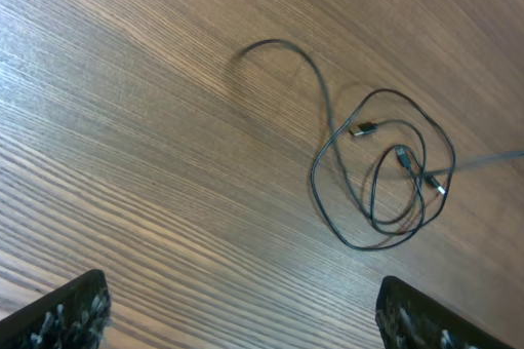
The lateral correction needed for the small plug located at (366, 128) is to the right.
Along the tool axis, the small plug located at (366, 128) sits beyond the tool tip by 12 inches.
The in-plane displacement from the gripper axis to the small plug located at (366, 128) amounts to 5 inches to the right and 2 inches down.
